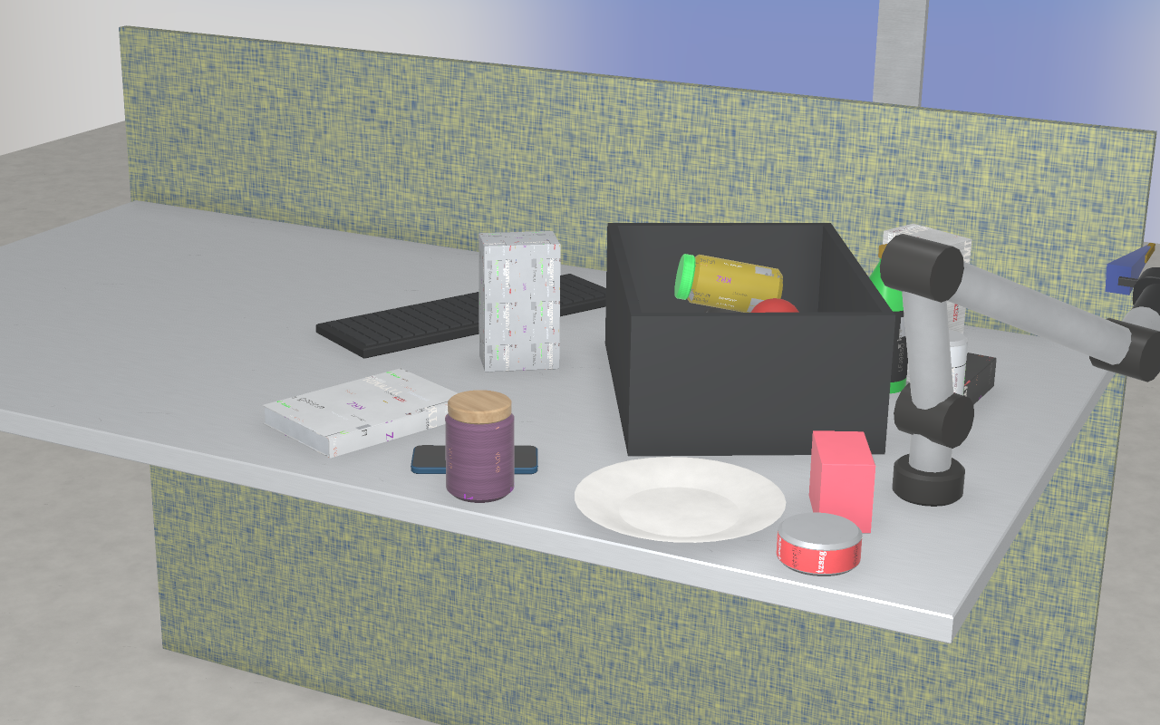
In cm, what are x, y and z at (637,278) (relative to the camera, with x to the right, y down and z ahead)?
(7.7, -11.2, 242.4)

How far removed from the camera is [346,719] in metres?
3.224

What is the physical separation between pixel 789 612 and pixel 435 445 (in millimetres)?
936

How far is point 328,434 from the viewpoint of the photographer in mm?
2076

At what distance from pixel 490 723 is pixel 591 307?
0.918 meters

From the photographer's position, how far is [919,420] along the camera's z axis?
194.8 cm

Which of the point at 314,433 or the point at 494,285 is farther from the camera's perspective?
the point at 494,285

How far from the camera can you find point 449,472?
196.0cm

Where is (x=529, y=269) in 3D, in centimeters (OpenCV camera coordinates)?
(-6.4, -11.9, 231.5)

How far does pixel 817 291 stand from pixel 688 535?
0.661 meters

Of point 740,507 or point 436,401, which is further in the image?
point 436,401

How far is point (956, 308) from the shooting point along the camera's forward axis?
2.302 meters

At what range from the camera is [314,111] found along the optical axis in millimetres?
2939

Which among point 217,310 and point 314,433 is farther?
point 217,310

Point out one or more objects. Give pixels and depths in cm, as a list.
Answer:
- book (361, 412): 214.2 cm
- plate (680, 499): 196.5 cm

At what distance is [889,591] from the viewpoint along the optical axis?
69.83 inches

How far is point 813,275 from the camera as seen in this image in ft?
7.990

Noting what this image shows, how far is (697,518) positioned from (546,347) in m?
0.502
